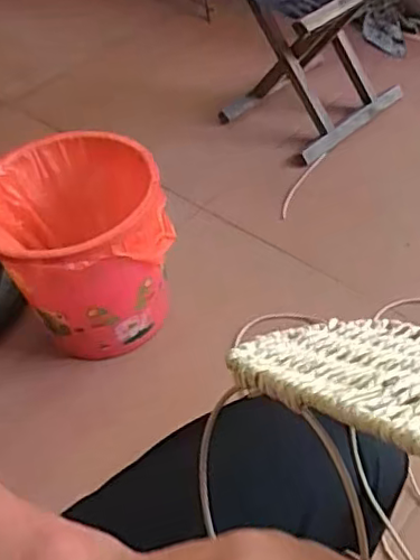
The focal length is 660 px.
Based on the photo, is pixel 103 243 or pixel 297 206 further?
pixel 297 206

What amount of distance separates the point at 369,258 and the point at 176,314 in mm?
345

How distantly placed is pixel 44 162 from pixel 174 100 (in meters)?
0.688

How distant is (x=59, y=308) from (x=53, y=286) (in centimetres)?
4.0

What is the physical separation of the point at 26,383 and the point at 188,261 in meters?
0.309

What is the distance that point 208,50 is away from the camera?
159.2cm

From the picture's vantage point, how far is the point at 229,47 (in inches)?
62.43

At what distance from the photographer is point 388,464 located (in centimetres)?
39.5

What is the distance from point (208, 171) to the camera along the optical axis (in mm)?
1283

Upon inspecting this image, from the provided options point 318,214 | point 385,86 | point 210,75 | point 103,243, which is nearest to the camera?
point 103,243

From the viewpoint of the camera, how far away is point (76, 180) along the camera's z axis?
1008 millimetres

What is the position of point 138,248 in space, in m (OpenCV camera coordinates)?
(-0.093, -0.046, 0.913)

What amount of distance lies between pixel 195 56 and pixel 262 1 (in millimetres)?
427

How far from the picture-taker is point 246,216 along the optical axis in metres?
1.244

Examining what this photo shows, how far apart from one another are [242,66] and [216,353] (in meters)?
0.819

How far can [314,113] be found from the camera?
1336mm

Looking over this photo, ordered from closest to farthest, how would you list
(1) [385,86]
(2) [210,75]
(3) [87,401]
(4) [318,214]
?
(3) [87,401] → (4) [318,214] → (1) [385,86] → (2) [210,75]

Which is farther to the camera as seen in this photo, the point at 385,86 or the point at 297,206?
the point at 385,86

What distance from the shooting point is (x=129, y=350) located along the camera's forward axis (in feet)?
3.424

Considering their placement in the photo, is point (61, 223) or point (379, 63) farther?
point (379, 63)

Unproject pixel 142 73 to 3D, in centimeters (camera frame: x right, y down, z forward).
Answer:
(-15.7, -49.5, 158.7)

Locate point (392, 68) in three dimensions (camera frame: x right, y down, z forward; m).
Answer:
(0.412, -0.481, 1.436)

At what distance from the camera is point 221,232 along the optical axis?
1169mm
